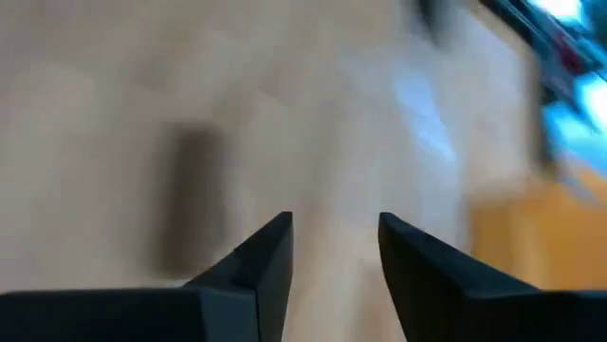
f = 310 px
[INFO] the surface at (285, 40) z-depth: 34 cm
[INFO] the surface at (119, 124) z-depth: 24 cm
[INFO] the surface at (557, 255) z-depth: 43 cm
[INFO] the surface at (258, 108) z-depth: 30 cm
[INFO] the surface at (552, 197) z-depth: 41 cm
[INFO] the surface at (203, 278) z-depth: 6 cm
